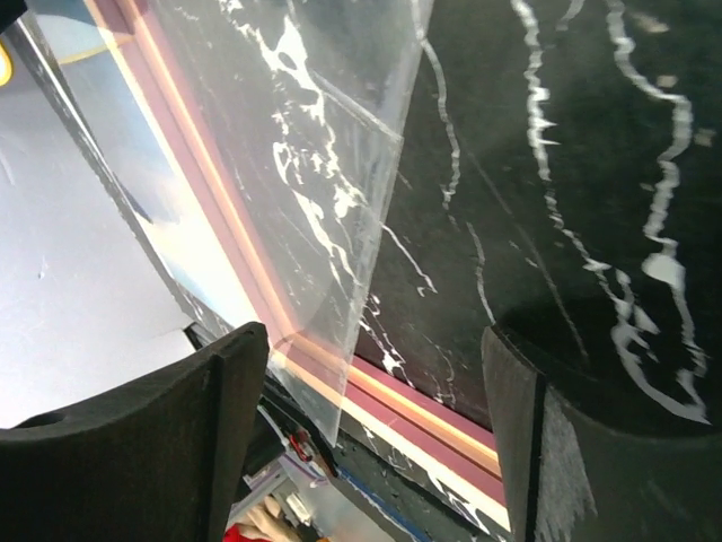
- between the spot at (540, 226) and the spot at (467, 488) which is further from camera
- the spot at (467, 488)
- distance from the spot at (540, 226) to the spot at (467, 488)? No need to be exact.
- 0.12 meters
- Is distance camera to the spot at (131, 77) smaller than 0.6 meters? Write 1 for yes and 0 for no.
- 1
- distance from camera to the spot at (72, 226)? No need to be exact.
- 0.70 meters
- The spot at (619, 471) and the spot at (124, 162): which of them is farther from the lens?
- the spot at (124, 162)
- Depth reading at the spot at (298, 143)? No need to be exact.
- 0.18 meters
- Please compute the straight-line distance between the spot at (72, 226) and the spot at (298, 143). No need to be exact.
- 0.63 meters
